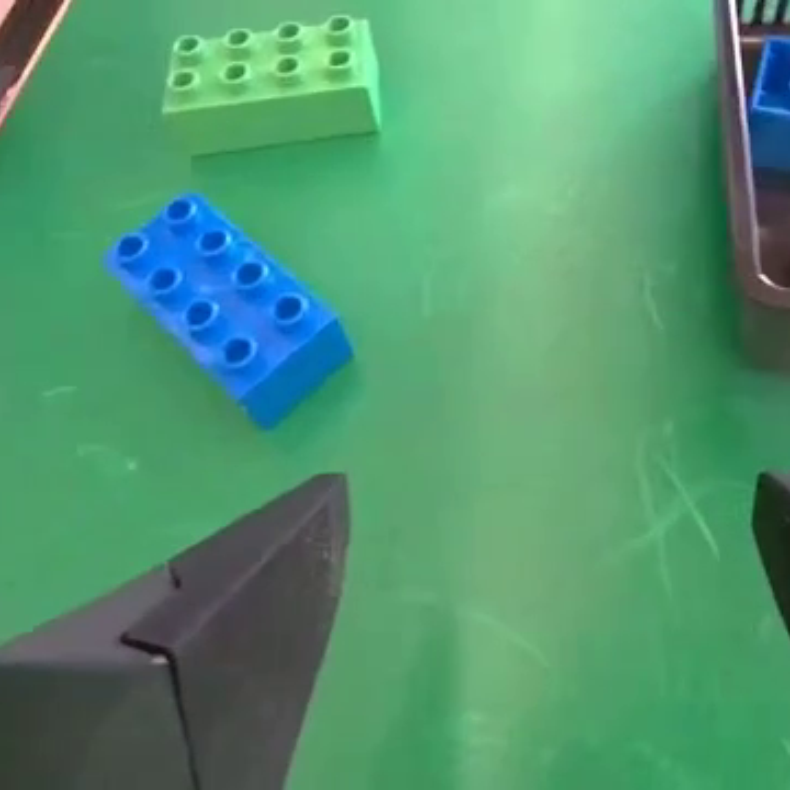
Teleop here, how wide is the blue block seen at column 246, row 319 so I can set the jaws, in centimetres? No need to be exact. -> roughly 3 cm
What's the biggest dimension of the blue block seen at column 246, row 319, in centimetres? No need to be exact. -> roughly 7 cm
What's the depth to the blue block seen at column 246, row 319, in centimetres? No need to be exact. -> roughly 18 cm
